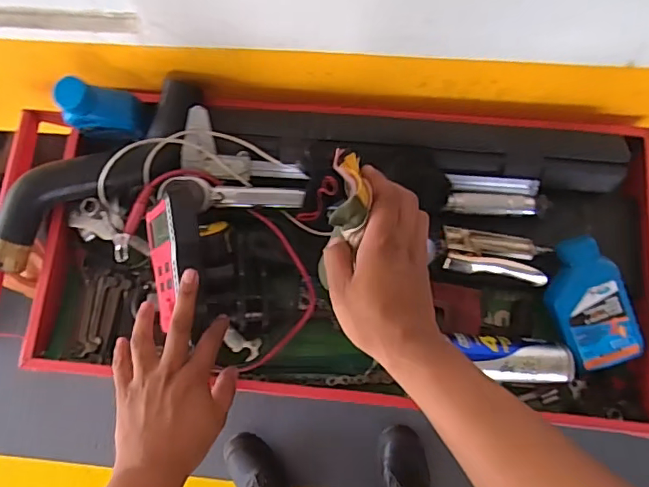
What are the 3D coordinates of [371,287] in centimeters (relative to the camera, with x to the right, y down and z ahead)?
(3.6, 3.4, 39.9)

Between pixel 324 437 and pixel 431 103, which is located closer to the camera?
pixel 431 103

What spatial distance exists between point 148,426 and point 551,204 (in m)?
0.482

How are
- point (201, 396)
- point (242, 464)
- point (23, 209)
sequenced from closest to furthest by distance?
point (201, 396) < point (23, 209) < point (242, 464)

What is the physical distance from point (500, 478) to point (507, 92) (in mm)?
409

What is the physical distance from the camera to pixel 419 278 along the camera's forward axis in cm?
43.0

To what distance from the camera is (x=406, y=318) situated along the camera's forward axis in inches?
15.58

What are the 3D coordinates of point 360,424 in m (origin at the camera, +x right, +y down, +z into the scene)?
(0.086, 0.434, 1.242)

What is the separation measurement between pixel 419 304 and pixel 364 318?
0.045 metres

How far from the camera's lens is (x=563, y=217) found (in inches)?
24.57

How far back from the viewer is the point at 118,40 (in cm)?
51.8

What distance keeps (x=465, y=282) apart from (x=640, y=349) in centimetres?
19.8

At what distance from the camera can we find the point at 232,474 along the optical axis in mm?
1158

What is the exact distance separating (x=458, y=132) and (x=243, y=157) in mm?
244

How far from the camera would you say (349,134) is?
588mm

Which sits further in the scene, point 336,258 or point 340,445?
point 340,445

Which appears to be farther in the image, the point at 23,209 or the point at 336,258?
the point at 23,209

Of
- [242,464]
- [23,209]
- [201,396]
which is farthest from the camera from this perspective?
[242,464]

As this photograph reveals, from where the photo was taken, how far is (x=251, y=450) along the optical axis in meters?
1.145

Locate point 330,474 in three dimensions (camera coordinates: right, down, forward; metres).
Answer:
(0.013, 0.561, 1.251)

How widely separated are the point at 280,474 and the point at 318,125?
0.860 m

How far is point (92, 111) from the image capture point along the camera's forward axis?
0.550 metres

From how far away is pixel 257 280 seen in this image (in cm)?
59.1
